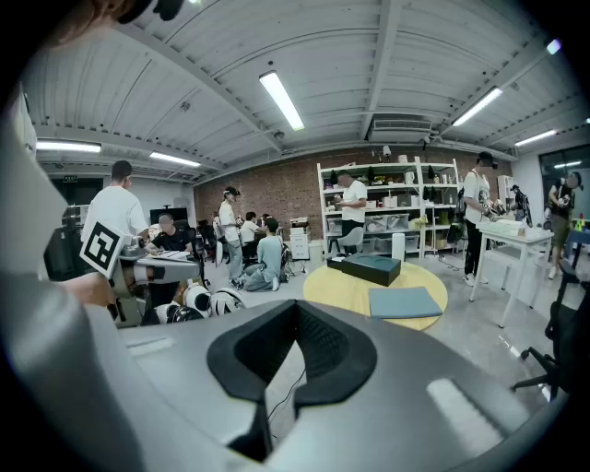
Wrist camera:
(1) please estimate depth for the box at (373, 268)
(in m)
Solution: Around 0.523 metres.
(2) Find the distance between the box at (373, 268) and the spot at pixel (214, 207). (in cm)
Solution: Around 497.6 centimetres.
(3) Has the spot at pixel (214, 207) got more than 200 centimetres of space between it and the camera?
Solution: Yes.
